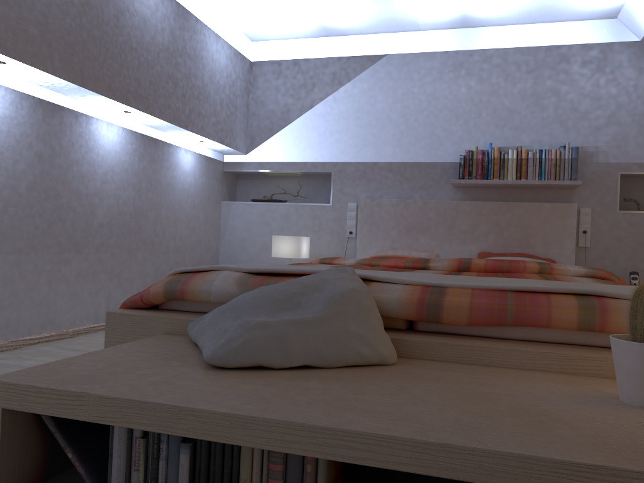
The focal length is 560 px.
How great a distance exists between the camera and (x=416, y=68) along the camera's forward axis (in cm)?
455

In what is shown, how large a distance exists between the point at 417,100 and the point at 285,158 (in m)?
1.22

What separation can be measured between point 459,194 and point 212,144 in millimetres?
2028

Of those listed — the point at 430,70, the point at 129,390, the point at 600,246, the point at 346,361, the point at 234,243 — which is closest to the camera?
the point at 129,390

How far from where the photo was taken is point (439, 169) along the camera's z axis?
4.49m

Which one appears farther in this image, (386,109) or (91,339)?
(386,109)

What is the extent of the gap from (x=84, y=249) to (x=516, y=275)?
244 centimetres

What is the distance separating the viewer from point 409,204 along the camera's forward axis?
4.44 m

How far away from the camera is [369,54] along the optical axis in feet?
15.3

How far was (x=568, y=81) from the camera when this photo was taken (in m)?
4.23

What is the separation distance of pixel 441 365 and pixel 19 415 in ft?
3.22

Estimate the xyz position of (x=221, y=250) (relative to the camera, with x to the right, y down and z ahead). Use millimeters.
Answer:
(-908, 82, 5016)

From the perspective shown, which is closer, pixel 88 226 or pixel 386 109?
pixel 88 226

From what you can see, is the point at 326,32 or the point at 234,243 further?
the point at 234,243

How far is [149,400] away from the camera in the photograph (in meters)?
1.02

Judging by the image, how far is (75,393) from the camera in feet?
3.46

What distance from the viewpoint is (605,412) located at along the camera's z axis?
3.52ft

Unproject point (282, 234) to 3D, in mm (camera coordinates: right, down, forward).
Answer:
(-348, -57, 4854)

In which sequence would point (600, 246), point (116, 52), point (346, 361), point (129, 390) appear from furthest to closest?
point (600, 246) → point (116, 52) → point (346, 361) → point (129, 390)

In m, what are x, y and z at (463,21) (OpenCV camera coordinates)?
(1.10, -1.70, 4.31)

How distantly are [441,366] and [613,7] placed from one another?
366 cm

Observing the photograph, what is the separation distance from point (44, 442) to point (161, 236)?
117 inches

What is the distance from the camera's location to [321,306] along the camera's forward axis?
1.43 m
